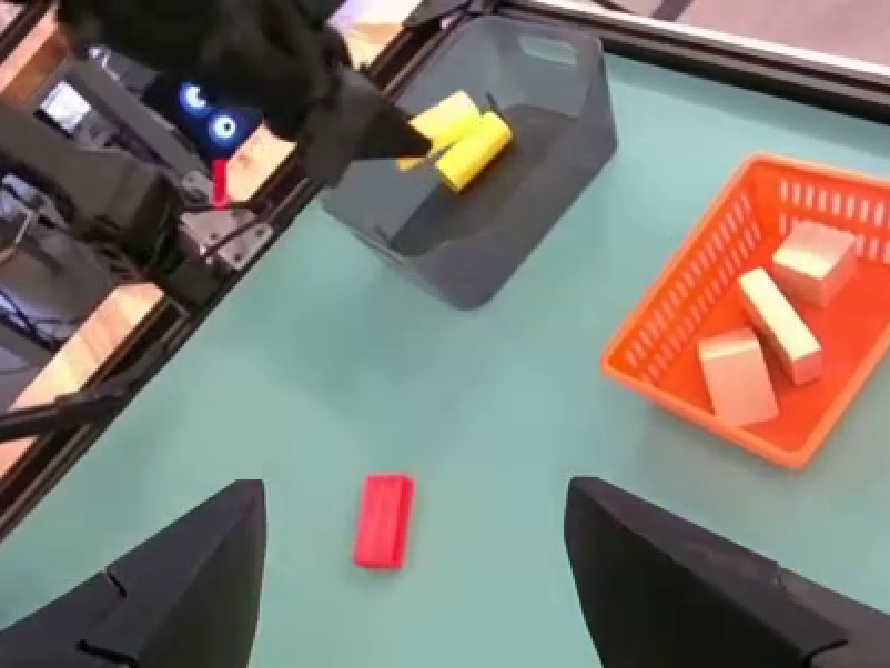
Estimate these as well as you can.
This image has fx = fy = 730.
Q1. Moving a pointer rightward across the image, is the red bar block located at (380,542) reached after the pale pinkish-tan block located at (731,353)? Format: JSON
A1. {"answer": "no"}

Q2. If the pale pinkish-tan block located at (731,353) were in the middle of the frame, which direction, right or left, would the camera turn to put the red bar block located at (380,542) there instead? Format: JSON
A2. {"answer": "left"}

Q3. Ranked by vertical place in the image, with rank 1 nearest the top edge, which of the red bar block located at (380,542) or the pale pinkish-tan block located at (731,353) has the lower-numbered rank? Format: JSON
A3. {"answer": "the pale pinkish-tan block"}

